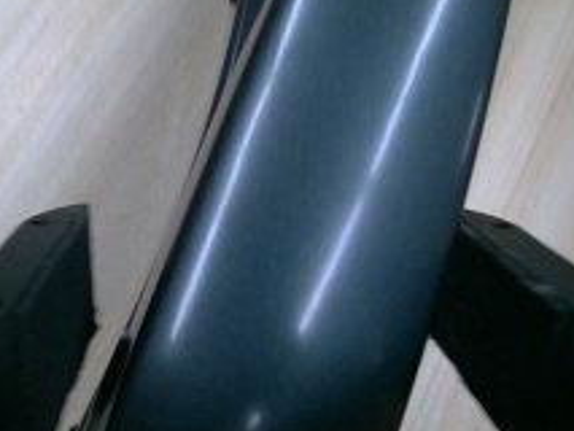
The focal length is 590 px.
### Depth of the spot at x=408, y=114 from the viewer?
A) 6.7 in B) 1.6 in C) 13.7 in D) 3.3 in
D) 3.3 in

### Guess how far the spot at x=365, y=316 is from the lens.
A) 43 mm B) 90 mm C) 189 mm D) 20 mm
B) 90 mm

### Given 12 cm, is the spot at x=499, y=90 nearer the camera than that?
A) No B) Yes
A) No

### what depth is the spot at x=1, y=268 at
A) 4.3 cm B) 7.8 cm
B) 7.8 cm

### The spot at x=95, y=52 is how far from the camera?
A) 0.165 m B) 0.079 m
A) 0.165 m

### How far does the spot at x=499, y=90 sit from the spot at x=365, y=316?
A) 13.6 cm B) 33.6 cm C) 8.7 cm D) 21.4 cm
A) 13.6 cm

